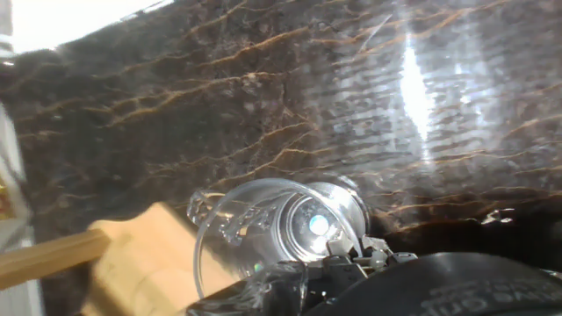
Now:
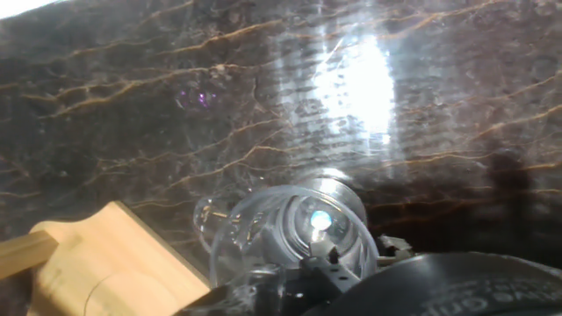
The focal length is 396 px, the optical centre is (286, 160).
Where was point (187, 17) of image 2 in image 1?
[222, 30]
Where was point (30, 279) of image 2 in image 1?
[87, 272]
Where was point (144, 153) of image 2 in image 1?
[185, 157]
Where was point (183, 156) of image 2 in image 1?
[219, 160]
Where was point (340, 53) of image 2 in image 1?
[364, 55]
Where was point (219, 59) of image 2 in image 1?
[251, 68]
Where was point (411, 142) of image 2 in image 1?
[438, 142]
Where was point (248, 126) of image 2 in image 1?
[278, 130]
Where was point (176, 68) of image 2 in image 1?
[213, 78]
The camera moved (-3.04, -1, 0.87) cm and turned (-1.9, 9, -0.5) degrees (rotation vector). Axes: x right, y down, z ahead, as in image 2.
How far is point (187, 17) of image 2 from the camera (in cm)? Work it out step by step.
Same point in image 1: (222, 30)
Lens distortion: small
Without the rotation = (222, 30) rotated by (1.9, -9, 0.5) degrees = (156, 9)
Disparity in x = 156 − 187 = -31 px
Pixels from centre = 156 − 286 = -130 px
Depth = (focal length × move right − pixels from centre × move ahead) ÷ disparity = (396 × (-3.04) − (-130) × 0.87) ÷ (-31) = (-1203.84 − (-113.1)) ÷ (-31) = -1090.74 ÷ (-31) = 35.2 cm
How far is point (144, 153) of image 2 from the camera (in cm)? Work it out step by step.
Same point in image 1: (185, 157)
Lens distortion: small
Without the rotation = (185, 157) rotated by (1.9, -9, 0.5) degrees = (115, 142)
Disparity in x = 115 − 144 = -29 px
Pixels from centre = 115 − 286 = -171 px
Depth = (focal length × move right − pixels from centre × move ahead) ÷ disparity = (396 × (-3.04) − (-171) × 0.87) ÷ (-29) = (-1203.84 − (-148.77)) ÷ (-29) = -1055.07 ÷ (-29) = 36.4 cm
